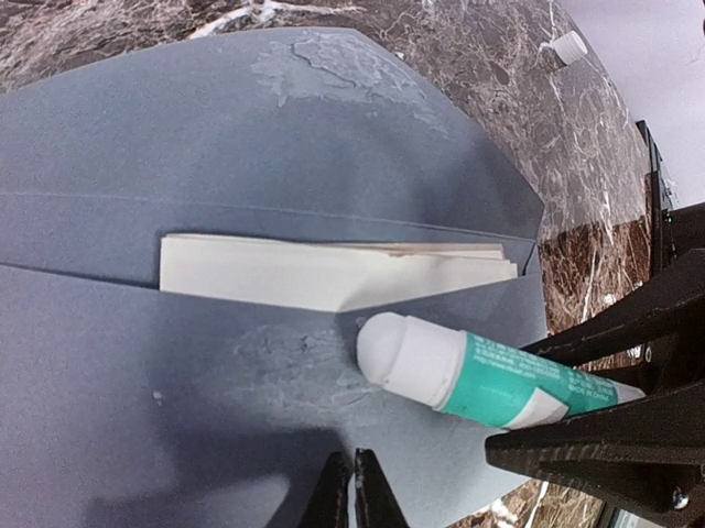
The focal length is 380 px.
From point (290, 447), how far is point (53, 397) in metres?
0.06

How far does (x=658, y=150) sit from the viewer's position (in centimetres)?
42.7

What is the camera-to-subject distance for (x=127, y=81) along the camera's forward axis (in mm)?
83

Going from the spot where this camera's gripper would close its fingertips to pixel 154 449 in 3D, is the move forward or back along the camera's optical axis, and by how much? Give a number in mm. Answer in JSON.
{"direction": "back", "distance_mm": 19}

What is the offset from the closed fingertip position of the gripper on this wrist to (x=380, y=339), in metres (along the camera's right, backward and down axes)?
(0.007, -0.001, -0.035)

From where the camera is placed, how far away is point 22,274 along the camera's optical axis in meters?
0.06

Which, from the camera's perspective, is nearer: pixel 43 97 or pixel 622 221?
pixel 43 97

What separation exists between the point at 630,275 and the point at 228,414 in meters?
0.30

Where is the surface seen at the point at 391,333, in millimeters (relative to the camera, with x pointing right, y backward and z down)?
(12, -93, 17)

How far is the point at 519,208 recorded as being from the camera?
158mm

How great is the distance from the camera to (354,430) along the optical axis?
10.0cm

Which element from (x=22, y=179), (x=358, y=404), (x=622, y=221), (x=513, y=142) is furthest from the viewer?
(x=622, y=221)

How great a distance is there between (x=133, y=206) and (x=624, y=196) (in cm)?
34.8

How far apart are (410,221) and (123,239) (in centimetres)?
8.6

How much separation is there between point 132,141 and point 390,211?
79mm

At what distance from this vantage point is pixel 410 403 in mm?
110

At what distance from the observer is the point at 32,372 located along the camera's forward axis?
0.06 metres

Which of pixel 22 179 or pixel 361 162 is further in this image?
pixel 361 162

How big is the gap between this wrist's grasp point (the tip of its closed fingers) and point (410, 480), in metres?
0.03

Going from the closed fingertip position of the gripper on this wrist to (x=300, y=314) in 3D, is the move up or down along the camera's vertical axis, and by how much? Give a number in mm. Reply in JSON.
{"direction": "up", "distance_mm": 41}

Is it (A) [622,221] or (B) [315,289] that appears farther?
(A) [622,221]

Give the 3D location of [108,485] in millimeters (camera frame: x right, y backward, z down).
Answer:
(-55, -66, 52)

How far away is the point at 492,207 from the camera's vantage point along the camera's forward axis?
5.83 inches

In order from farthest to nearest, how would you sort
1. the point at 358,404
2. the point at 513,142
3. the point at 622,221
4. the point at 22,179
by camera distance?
the point at 622,221, the point at 513,142, the point at 358,404, the point at 22,179

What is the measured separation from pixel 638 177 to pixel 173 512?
45.2 cm

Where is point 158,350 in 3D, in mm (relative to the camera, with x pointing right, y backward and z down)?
(-43, -78, 20)

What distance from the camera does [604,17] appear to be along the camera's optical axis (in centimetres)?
33.2
